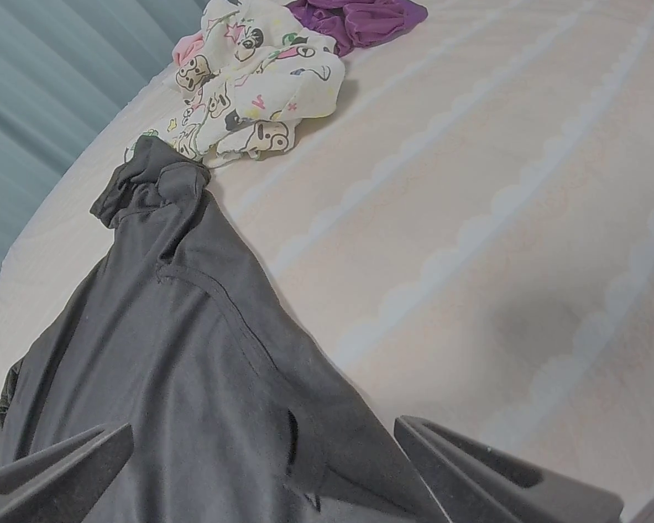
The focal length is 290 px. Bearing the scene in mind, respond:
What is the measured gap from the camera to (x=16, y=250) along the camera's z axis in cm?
74.7

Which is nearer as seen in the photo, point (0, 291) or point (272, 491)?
point (272, 491)

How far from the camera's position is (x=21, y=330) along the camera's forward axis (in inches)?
13.31

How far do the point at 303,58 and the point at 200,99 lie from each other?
0.518 ft

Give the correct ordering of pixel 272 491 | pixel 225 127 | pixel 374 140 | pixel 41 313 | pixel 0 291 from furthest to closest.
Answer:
pixel 0 291 > pixel 41 313 > pixel 225 127 > pixel 374 140 > pixel 272 491

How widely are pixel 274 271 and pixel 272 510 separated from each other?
0.461 ft

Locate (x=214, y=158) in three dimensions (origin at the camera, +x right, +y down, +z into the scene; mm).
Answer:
(-114, -110, 276)

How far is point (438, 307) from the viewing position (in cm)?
14.2

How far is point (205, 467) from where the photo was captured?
0.131 m

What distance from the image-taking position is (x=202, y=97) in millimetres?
308

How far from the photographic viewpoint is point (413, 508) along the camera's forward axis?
3.70 inches

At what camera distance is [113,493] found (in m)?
0.133

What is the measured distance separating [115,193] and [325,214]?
28.5cm

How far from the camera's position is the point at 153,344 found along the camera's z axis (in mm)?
191

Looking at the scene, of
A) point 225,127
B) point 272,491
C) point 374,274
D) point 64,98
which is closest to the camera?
point 272,491

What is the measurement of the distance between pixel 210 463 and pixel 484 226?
201 millimetres

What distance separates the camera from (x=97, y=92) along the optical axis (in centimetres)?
97.4

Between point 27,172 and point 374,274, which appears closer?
point 374,274

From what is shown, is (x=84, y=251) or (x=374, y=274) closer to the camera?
(x=374, y=274)

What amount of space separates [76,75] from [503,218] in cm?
164.9

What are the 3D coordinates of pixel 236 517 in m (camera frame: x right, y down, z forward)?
(-0.039, 0.134, 0.111)

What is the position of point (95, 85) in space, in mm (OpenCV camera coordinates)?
(-1032, -878, 953)

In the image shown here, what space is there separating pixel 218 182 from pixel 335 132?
0.123m
